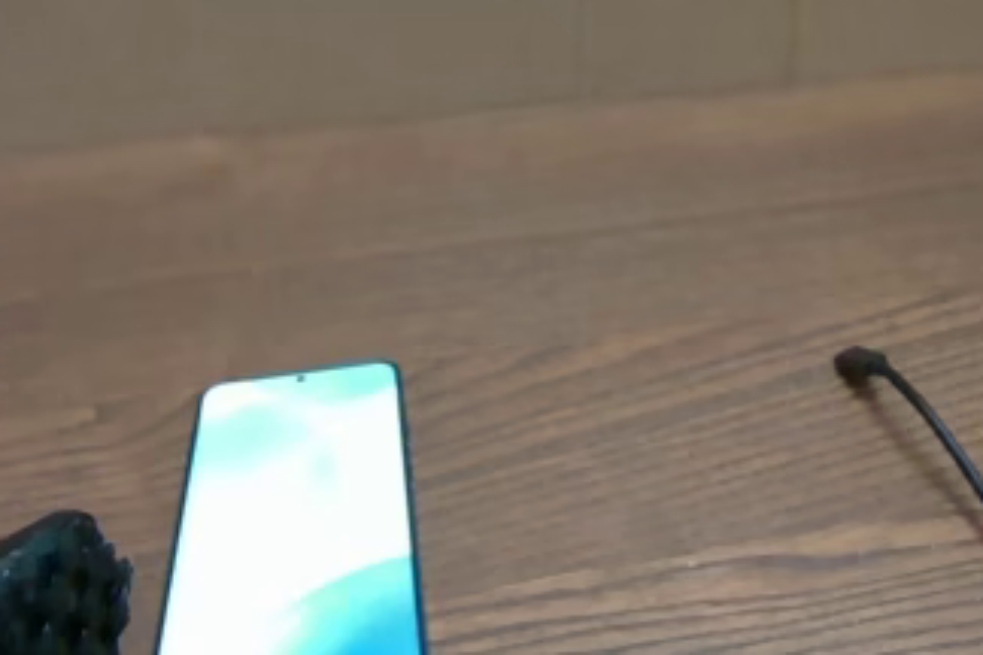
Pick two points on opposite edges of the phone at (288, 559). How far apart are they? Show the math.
Physical span ≈ 7.5 cm
Endpoints: (175, 562), (418, 556)
Span in pixels = √((418 - 175)² + (562 - 556)²) = 243 px
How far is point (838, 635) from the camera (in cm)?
29.1
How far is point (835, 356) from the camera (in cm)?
40.9
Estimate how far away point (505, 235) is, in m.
0.494
